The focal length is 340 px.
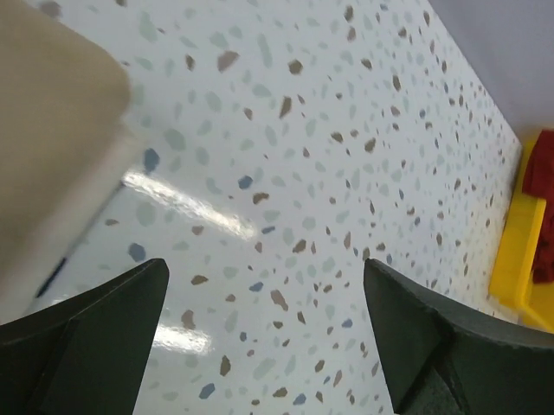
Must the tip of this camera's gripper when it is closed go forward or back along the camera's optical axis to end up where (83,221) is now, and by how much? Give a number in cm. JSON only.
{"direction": "forward", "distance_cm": 5.8}

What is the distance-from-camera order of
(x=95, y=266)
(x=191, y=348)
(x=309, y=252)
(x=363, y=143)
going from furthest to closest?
1. (x=363, y=143)
2. (x=309, y=252)
3. (x=191, y=348)
4. (x=95, y=266)

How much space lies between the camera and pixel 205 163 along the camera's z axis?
296 millimetres

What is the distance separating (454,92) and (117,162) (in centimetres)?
52.8

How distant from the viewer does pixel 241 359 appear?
327mm

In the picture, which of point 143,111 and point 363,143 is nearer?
point 143,111

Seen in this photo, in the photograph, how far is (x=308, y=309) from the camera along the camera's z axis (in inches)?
14.80

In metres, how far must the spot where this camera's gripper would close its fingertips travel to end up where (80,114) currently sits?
0.13

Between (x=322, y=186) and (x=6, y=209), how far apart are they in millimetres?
281

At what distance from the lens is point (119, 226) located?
0.26m

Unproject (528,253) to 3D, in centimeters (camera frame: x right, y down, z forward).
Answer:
(45.3, 8.0, 61.4)

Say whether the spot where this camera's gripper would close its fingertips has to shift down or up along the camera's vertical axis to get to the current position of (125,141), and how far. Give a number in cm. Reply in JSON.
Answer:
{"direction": "up", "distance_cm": 7.0}

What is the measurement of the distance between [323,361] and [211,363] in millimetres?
146

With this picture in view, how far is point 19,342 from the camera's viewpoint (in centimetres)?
6.3

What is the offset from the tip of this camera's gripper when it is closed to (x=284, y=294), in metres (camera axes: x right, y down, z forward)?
(0.010, 0.064, 0.206)

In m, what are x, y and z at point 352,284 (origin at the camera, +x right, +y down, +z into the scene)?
(0.087, 0.091, 0.417)

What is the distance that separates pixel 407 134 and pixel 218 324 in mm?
352

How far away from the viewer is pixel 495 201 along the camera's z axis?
0.65 metres

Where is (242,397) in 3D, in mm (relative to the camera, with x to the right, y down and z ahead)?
(-39, 184, 330)

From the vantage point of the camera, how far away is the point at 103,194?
21.4cm

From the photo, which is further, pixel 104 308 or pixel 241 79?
pixel 241 79

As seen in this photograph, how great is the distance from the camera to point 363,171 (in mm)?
418

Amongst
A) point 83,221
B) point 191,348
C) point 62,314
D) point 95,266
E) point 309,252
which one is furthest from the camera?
point 309,252

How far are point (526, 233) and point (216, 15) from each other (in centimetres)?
65.6

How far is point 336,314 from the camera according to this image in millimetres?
402

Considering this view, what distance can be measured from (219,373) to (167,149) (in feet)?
0.69

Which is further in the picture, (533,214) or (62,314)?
(533,214)
